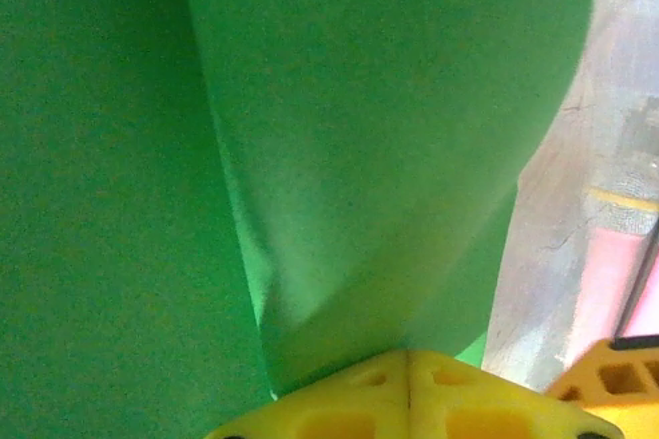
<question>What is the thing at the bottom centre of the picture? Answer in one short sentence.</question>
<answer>It looks like a yellow gripper finger with openings in it.</answer>
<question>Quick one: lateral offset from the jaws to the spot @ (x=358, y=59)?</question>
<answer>left by 0.006 m</answer>
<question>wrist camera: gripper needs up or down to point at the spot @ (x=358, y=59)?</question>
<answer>up</answer>
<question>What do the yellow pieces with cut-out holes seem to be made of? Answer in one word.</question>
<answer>Plastic</answer>
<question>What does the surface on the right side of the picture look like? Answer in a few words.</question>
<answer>A pale, greyish-white surface</answer>
